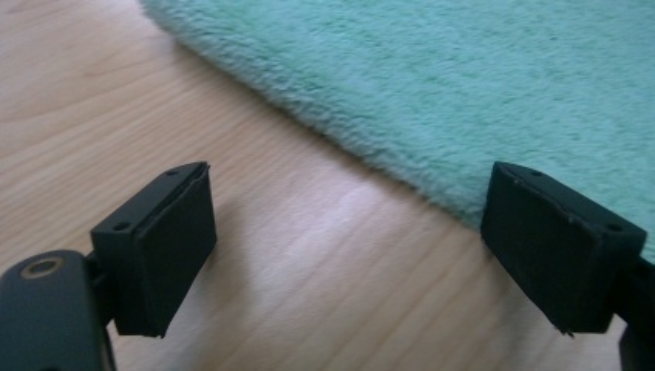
Q: Depth estimate for the towel at (464, 70), please. [m]
A: Roughly 0.118 metres from the viewpoint.
Q: dist the towel at (464, 70) to the surface at (124, 232), in m?
A: Approximately 0.114 metres.
Q: Estimate how far from the lens the surface at (176, 294) is. [m]
A: 0.075 metres or so.
Q: Depth-wise, which is further back, the surface at (569, 119) or the surface at (124, 232)?
A: The surface at (569, 119) sits farther back.
Q: Is the distance from the camera to the surface at (604, 187) greater than the distance to the surface at (436, 17)?
A: no
Q: Give an estimate of the distance between the surface at (439, 339) and the surface at (436, 17). [m]
A: Around 0.117 metres.
Q: please estimate depth for the surface at (439, 339)
[m]
A: Roughly 0.091 metres from the viewpoint.
Q: The surface at (3, 158) — depth, in m?
A: The depth is 0.116 metres.
